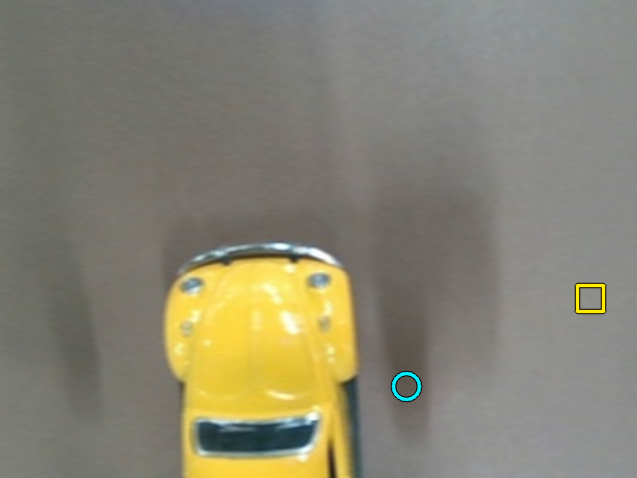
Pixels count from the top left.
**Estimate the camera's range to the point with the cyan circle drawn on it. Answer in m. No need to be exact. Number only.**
0.18

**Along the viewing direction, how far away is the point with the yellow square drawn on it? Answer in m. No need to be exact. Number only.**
0.17

